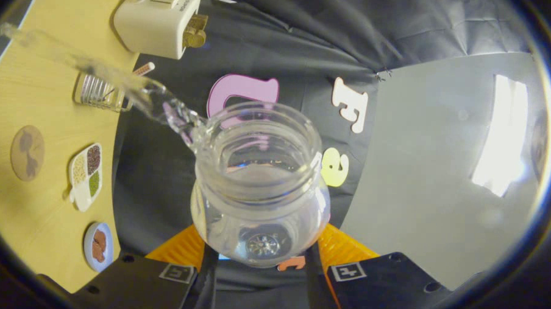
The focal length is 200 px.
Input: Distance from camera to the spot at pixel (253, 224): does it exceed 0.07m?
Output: yep
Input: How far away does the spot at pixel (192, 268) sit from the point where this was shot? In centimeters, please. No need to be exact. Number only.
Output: 7
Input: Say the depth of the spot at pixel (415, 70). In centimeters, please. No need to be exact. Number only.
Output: 120
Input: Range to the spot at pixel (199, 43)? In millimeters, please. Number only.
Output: 402
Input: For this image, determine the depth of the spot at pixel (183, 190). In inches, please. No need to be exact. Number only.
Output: 29
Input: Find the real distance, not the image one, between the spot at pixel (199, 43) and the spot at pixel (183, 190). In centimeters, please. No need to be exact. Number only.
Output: 61
